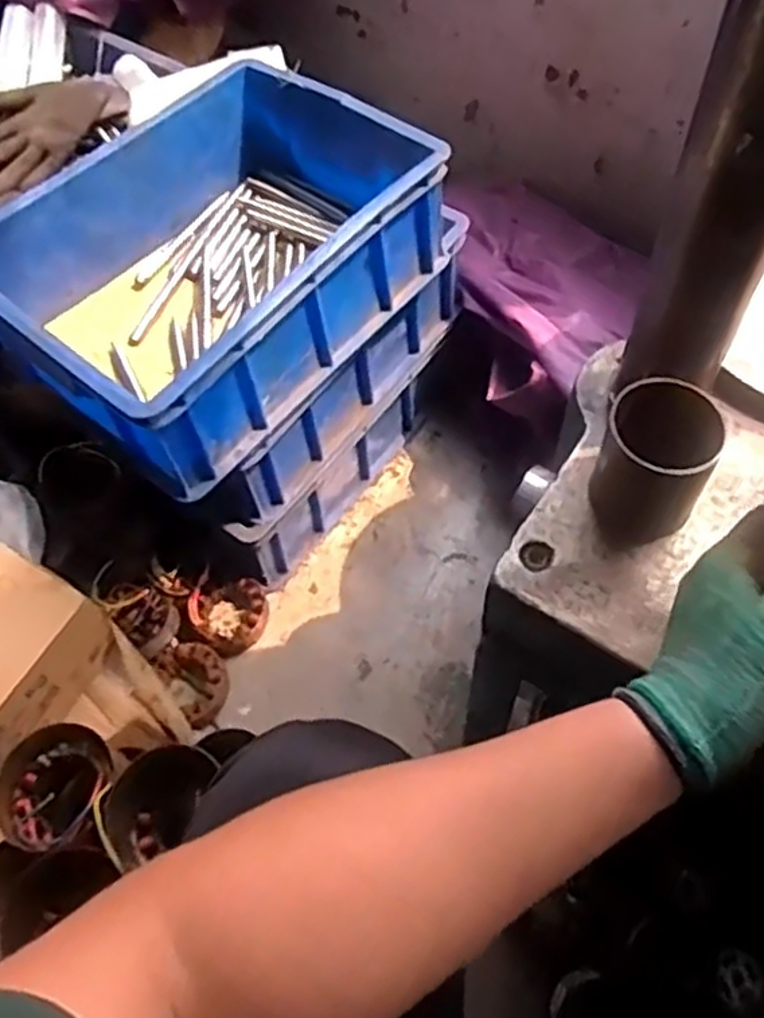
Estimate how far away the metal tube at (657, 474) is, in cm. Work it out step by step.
Endpoints: (652, 377), (651, 543)
True size ≈ 10.6 cm
Size in the image = √((652 - 651)² + (543 - 377)²) = 166 px
Focal length ≈ 840 px
Distance from the camera = focal length · true size / size in the image = 840 · 10.6 / 166 = 53.6 cm
